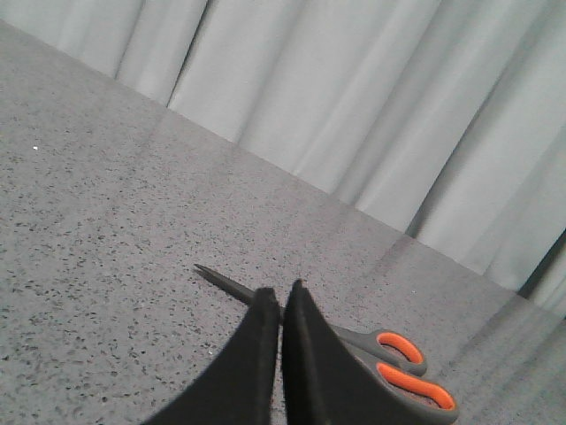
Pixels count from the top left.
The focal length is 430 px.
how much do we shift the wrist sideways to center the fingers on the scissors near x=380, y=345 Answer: 7.4 cm right.
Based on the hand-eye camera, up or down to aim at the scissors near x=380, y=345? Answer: Down, toward the scissors near x=380, y=345.
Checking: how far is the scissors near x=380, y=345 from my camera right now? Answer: 32.1 cm.
